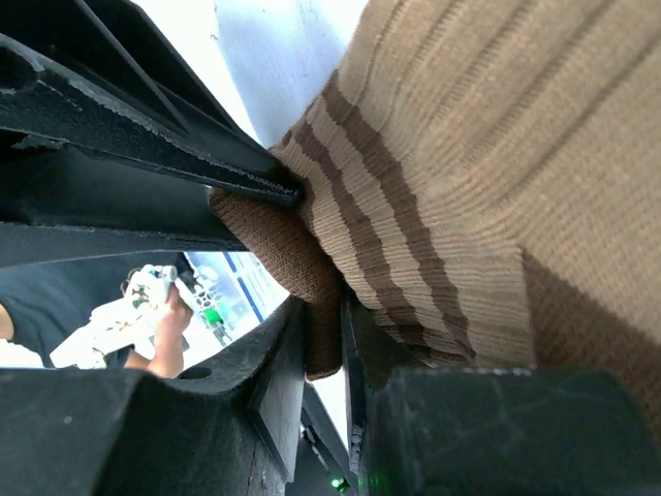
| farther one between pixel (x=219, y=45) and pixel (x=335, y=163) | pixel (x=219, y=45) |
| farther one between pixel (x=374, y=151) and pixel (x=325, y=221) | pixel (x=325, y=221) |
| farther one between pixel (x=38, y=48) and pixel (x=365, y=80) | pixel (x=38, y=48) |
